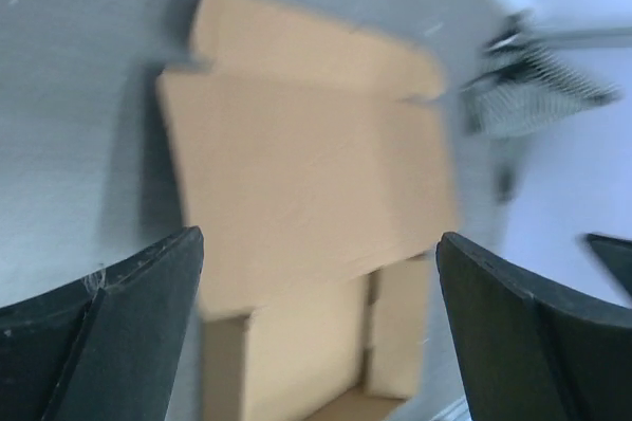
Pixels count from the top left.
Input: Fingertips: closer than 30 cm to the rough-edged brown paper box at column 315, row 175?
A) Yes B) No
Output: A)
